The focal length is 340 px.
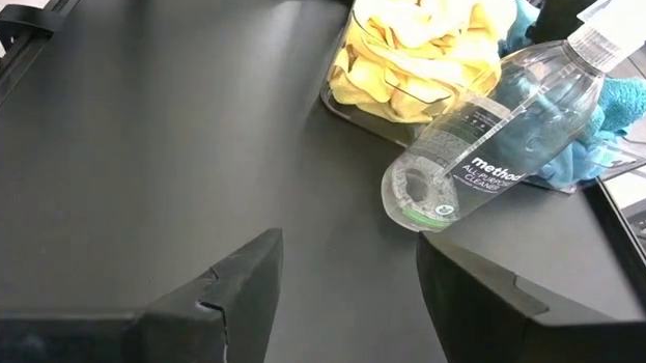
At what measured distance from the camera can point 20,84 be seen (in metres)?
0.262

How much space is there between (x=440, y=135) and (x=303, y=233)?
142 millimetres

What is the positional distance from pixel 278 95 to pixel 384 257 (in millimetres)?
205

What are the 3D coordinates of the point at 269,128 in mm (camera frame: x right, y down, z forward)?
(-55, -54, 342)

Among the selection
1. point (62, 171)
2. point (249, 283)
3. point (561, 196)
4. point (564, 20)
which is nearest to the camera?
point (249, 283)

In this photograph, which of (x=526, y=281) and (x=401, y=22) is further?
(x=401, y=22)

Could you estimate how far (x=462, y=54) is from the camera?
0.343m

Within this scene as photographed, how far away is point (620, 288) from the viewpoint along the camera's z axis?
433mm

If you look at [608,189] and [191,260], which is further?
[608,189]

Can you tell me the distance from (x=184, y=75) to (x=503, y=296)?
0.344 meters

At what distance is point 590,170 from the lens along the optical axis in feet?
1.436

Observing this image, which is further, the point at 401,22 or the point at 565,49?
the point at 401,22

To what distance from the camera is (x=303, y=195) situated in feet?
1.033

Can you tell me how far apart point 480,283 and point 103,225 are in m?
0.246

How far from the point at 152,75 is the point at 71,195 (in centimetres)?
14.0

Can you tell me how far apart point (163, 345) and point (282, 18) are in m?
0.484

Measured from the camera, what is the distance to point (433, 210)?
0.309m

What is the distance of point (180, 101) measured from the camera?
316mm

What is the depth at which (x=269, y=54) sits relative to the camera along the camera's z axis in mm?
403

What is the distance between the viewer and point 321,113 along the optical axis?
0.385 m

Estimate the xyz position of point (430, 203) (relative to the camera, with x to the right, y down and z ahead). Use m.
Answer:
(0.097, 0.020, 0.305)

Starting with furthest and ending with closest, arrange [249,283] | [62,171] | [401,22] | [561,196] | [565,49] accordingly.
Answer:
[561,196], [401,22], [62,171], [565,49], [249,283]

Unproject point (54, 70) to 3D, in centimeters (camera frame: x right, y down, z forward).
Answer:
(-22.6, -9.4, 28.0)
